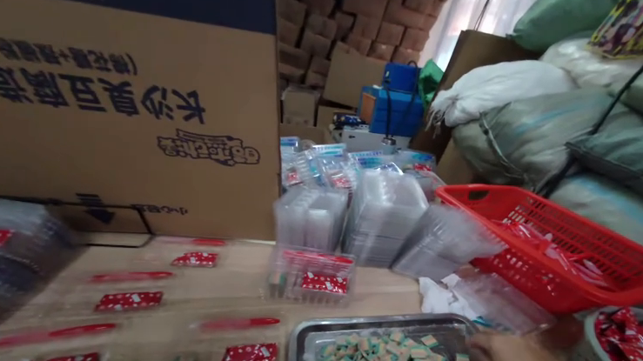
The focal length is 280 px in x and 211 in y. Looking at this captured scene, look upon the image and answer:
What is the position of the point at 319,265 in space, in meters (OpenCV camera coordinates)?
(-0.006, 0.193, 0.451)

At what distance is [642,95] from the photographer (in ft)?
2.166

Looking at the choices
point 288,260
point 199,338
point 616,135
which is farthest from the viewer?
point 616,135

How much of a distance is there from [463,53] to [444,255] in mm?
1214

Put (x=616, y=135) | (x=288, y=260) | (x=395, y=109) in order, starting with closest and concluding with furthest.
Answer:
(x=288, y=260), (x=616, y=135), (x=395, y=109)

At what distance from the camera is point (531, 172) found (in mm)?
776

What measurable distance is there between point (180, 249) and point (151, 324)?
20.2 centimetres

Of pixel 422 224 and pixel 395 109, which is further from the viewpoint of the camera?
pixel 395 109

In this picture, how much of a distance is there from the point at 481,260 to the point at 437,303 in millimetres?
193

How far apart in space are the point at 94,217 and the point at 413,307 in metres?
0.650

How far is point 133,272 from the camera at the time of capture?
476mm

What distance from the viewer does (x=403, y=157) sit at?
3.119 ft

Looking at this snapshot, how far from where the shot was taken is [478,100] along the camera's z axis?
106.9 cm

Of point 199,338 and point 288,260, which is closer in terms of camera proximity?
point 199,338

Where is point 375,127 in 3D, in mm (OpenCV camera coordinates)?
(321, -392, 1714)

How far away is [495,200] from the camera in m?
0.742

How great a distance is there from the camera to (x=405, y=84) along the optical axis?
1645 millimetres

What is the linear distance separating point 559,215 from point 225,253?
2.700 feet

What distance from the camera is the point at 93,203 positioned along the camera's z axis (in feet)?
1.797

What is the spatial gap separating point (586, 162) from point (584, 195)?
0.112 meters

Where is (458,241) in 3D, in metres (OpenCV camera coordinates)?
(0.229, 0.131, 0.424)

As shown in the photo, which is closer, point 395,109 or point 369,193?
point 369,193

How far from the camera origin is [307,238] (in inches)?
19.27
